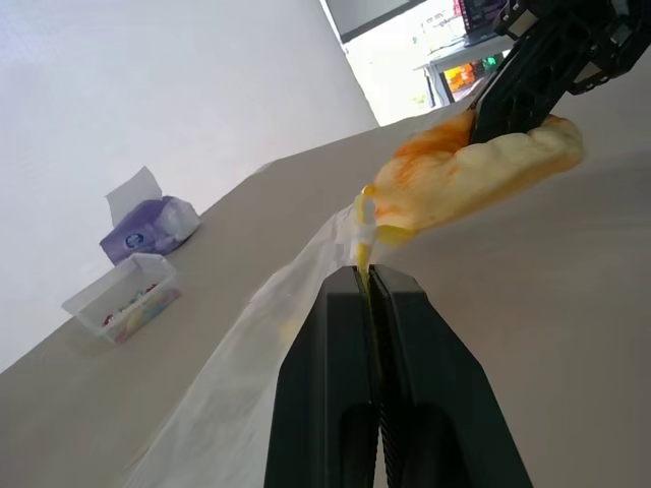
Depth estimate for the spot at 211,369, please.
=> 27.9 centimeters
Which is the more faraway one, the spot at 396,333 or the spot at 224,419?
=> The spot at 224,419
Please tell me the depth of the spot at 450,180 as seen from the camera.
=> 14.4 centimeters
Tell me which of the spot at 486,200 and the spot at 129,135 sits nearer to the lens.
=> The spot at 486,200
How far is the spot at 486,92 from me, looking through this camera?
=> 17.2 centimeters
